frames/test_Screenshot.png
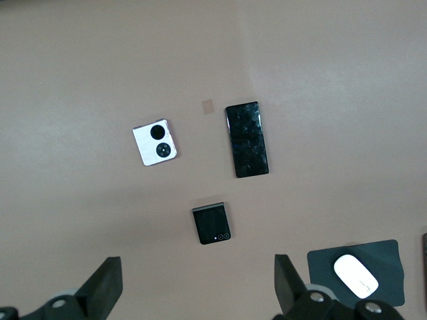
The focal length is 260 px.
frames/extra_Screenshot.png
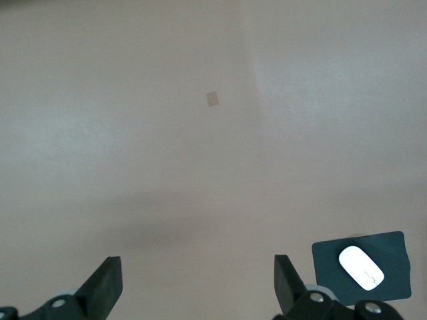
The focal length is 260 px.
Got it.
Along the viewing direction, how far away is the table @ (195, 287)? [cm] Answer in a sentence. From the lens, the table @ (195, 287) is about 61.0 cm away.
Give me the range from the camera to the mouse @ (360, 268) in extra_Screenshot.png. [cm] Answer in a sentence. The distance between the lens and the mouse @ (360, 268) in extra_Screenshot.png is 56.3 cm.
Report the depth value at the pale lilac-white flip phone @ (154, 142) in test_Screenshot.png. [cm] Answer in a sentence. From the lens, the pale lilac-white flip phone @ (154, 142) in test_Screenshot.png is about 56.0 cm away.
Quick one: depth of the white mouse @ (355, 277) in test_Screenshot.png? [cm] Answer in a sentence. The estimated depth of the white mouse @ (355, 277) in test_Screenshot.png from the camera is 56.5 cm.
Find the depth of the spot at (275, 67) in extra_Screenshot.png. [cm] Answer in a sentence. The spot at (275, 67) in extra_Screenshot.png lies at roughly 55.3 cm from the camera.
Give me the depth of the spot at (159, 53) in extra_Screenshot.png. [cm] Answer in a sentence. The spot at (159, 53) in extra_Screenshot.png sits 56.1 cm from the camera.
